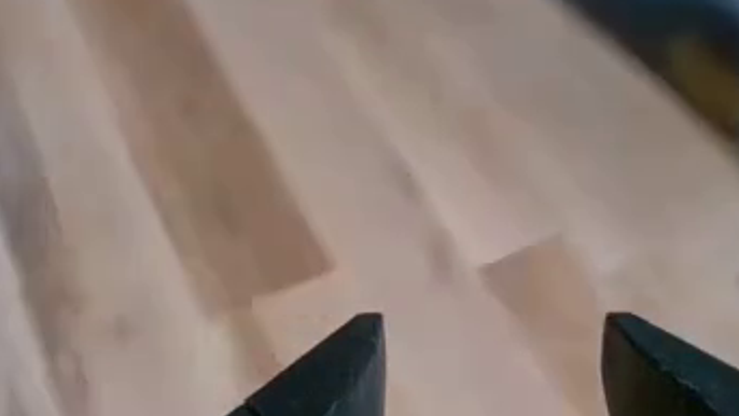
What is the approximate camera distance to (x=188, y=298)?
221 mm

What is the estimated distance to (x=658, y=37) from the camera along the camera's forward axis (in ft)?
1.010

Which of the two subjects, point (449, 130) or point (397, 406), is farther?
point (449, 130)

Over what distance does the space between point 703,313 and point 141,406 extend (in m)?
0.189

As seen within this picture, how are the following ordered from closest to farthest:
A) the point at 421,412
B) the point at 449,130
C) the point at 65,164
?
1. the point at 421,412
2. the point at 65,164
3. the point at 449,130

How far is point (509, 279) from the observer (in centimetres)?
24.0

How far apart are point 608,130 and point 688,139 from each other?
0.038 metres

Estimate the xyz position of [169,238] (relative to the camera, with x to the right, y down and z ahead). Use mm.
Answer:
(-64, 10, 233)

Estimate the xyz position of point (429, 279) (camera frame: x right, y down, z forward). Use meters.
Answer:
(0.021, 0.024, 0.236)

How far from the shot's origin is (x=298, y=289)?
0.227 meters

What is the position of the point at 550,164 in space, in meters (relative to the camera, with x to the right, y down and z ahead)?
(0.073, -0.017, 0.275)

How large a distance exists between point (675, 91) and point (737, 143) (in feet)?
0.121

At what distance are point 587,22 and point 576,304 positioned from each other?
0.162m

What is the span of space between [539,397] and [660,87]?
173mm

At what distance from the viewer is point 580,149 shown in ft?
0.925

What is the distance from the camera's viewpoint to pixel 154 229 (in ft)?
0.769

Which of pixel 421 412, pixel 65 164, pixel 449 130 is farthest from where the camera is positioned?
pixel 449 130

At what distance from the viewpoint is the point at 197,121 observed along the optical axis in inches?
10.38

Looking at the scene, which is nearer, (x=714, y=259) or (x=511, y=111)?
(x=714, y=259)

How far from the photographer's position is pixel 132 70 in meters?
0.275

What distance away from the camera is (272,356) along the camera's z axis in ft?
0.698

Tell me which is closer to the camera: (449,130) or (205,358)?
(205,358)

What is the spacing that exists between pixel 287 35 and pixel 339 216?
0.095m
